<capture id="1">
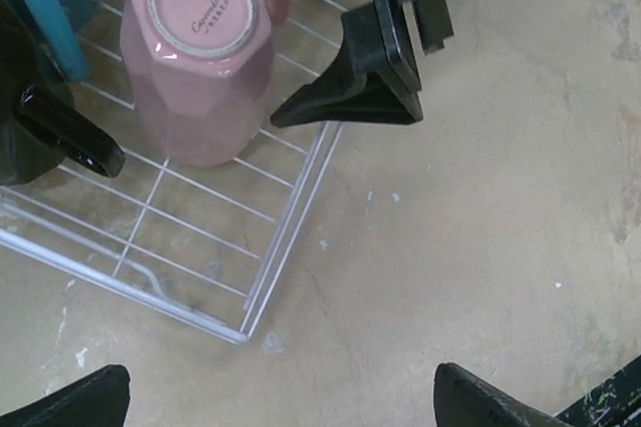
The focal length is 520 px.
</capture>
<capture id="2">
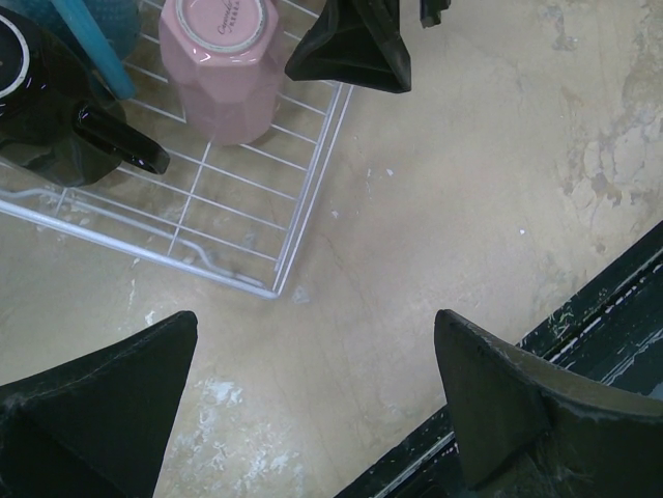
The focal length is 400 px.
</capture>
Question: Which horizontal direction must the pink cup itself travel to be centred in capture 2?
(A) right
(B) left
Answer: A

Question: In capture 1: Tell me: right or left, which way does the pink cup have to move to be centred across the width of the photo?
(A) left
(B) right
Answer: B

